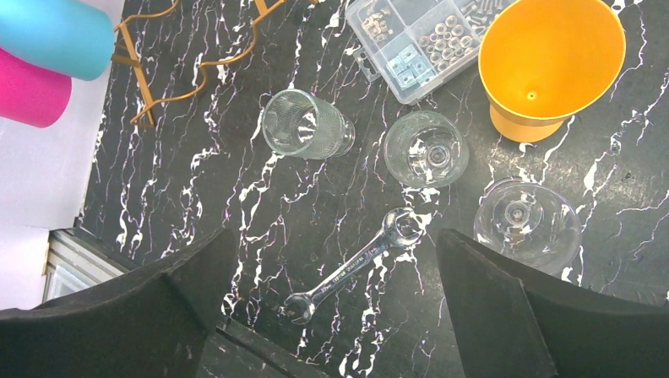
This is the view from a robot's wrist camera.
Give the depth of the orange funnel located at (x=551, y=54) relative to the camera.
279 mm
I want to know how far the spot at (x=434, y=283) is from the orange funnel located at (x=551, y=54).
264 mm
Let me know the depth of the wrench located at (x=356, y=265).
463 mm
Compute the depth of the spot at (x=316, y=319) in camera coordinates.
490 mm
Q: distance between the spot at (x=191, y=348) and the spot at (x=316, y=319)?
406 mm
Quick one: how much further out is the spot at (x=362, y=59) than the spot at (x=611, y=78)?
240 mm
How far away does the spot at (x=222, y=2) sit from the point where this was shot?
552 mm
